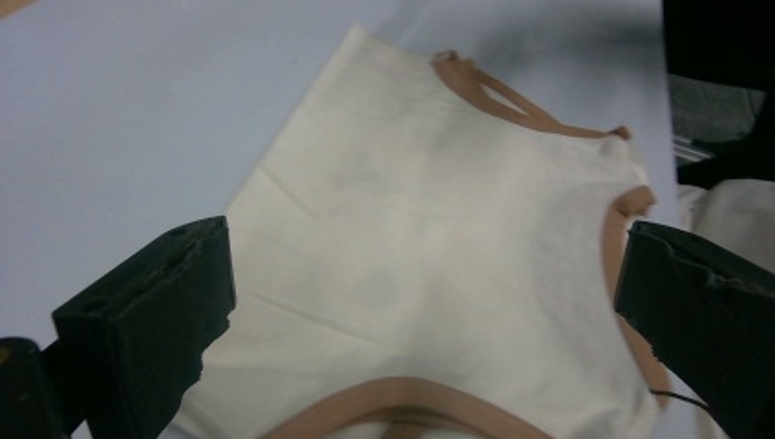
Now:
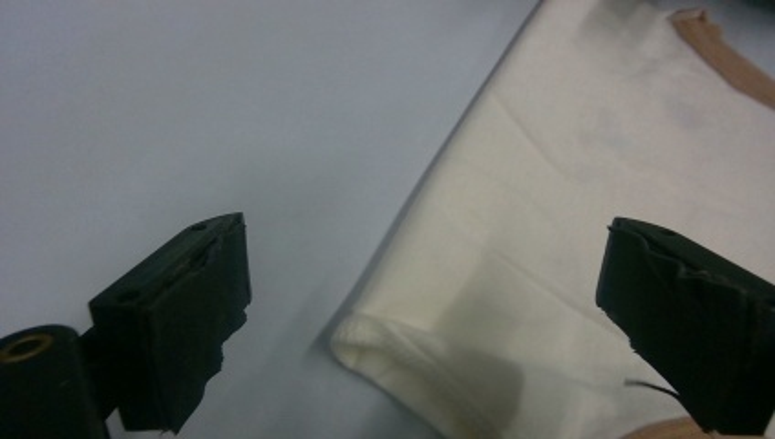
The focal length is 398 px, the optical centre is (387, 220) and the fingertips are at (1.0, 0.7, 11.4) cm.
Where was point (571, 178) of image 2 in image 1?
[319, 217]
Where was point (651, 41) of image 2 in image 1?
[413, 84]
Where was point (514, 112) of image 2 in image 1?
[275, 175]
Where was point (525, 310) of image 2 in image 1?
[265, 328]
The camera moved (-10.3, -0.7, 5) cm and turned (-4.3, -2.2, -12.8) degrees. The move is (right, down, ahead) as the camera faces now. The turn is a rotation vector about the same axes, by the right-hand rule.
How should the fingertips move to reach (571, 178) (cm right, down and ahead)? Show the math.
Match in image 1: (319, 217)
Lens distortion: small
Without the rotation = (319, 217) rotated by (4.3, 2.2, 12.8) degrees = (340, 174)
Parallax in x = 340 − 571 = -231 px
Pixels from centre = 340 − 387 = -47 px
Depth = (focal length × move right − pixels from centre × move ahead) ÷ parallax = (398 × (-10.3) − (-47) × 5) ÷ (-231) = (-4099.4 − (-235)) ÷ (-231) = -3864.4 ÷ (-231) = 16.7 cm
Right of the camera = (x − centre x) × depth ÷ focal length = (571 − 387) × 16.7 ÷ 398 = 7.7 cm
Down from the camera = (y − centre y) × depth ÷ focal length = (178 − 220) × 16.7 ÷ 398 = -1.8 cm
From the fingertips = (right, down, depth) − fingertips = (7.7, -1.8, 16.7) − (1.0, 0.7, 11.4) = (6.7, -2.5, 5.3) cm
Is that point where the fingertips would close? no
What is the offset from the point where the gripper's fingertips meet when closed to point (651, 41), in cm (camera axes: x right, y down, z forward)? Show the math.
Match in image 1: (413, 84)
Lens distortion: small
Without the rotation = (413, 84) rotated by (4.3, 2.2, 12.8) degrees = (463, 61)
Parallax in x = 463 − 651 = -188 px
Pixels from centre = 463 − 387 = 76 px
Depth = (focal length × move right − pixels from centre × move ahead) ÷ parallax = (398 × (-10.3) − 76 × 5) ÷ (-188) = (-4099.4 − 380) ÷ (-188) = -4479.4 ÷ (-188) = 23.8 cm
Right of the camera ≈ 16.0 cm
Down from the camera ≈ -10.8 cm
From the fingertips = (right, down, depth) − fingertips = (16.0, -10.8, 23.8) − (1.0, 0.7, 11.4) = (15.0, -11.5, 12.4) cm
Is that point where the fingertips would close? no
